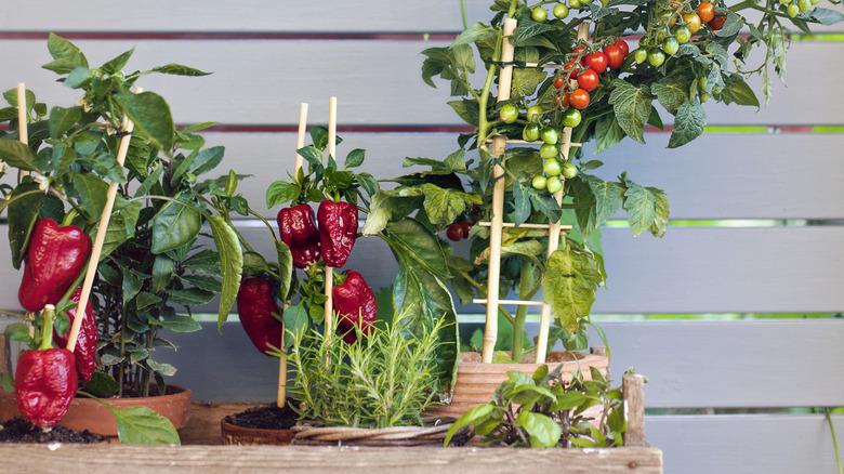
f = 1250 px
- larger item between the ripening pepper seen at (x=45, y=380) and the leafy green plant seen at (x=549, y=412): leafy green plant
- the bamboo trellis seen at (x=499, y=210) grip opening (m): 0.09
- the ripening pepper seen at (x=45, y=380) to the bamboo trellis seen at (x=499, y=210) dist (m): 0.51
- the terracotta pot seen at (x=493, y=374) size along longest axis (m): 0.20
